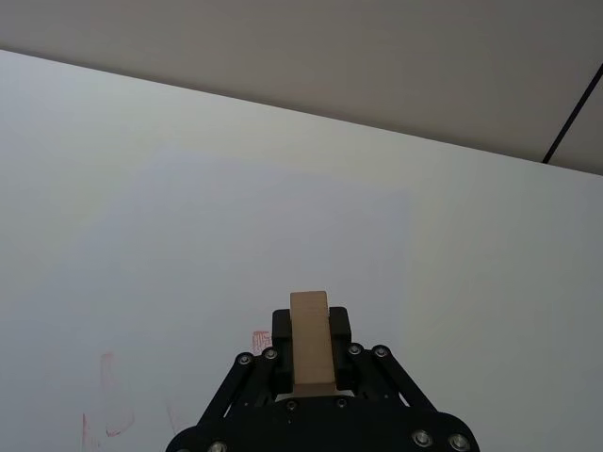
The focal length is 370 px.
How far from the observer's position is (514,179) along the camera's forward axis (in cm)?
30.1

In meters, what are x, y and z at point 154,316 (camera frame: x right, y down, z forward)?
(-0.092, 0.056, 0.226)

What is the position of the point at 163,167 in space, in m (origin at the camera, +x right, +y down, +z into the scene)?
(-0.112, -0.047, 0.295)

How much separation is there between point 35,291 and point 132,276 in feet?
0.194

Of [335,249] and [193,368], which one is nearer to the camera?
[193,368]

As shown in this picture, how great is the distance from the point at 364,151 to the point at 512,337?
0.583 ft

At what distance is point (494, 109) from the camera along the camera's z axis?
0.330 meters

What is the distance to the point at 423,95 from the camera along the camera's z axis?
0.341 m

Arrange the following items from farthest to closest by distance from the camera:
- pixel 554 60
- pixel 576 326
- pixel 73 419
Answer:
pixel 554 60
pixel 576 326
pixel 73 419

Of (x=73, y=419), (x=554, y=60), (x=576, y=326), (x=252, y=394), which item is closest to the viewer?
(x=252, y=394)

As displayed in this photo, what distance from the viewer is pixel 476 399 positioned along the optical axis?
21.5cm

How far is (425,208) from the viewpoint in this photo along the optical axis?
0.932 ft

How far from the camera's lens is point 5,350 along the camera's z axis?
21.1cm

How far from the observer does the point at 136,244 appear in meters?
0.255

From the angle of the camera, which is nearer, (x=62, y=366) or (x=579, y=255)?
(x=62, y=366)

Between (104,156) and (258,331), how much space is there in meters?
0.194

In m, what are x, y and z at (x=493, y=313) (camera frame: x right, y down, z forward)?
(0.125, 0.057, 0.241)

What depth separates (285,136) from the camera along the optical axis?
1.059 feet

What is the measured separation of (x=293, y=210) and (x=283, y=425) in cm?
18.6

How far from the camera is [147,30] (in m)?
0.385

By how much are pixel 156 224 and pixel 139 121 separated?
0.372 ft

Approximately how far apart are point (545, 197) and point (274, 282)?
0.738ft

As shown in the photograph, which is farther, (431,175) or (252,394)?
(431,175)
